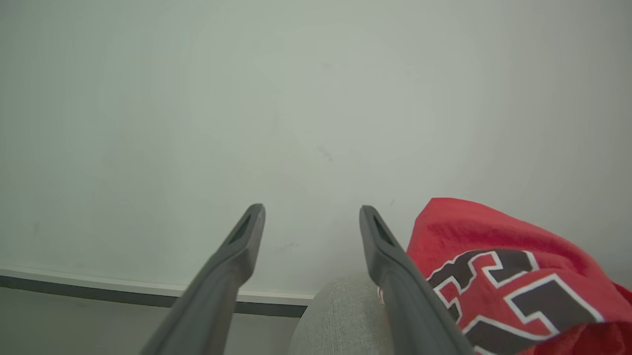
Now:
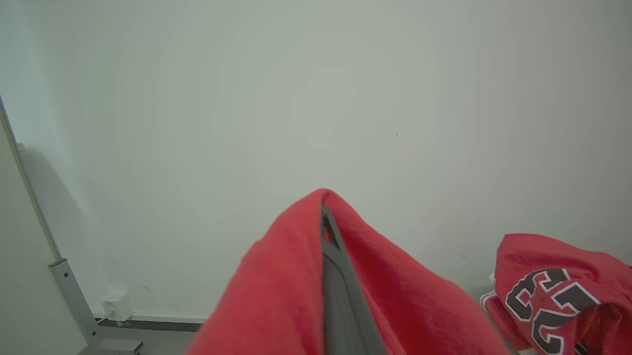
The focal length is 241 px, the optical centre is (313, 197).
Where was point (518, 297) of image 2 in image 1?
[439, 289]
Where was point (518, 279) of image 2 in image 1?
[442, 261]
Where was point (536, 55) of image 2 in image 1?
[504, 19]
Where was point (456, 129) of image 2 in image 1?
[398, 79]
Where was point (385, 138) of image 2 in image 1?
[312, 63]
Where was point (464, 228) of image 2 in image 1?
[377, 203]
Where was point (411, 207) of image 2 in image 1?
[324, 165]
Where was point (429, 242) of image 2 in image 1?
[335, 213]
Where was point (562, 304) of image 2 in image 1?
[526, 315]
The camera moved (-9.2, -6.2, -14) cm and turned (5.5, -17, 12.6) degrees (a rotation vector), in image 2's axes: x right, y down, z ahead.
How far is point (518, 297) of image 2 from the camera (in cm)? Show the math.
In image 1: (439, 289)
Lens distortion: too large to triangulate
Depth ~ 26.3 cm
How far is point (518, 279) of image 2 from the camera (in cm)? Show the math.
In image 1: (442, 261)
Lens distortion: too large to triangulate
Depth ~ 27.8 cm
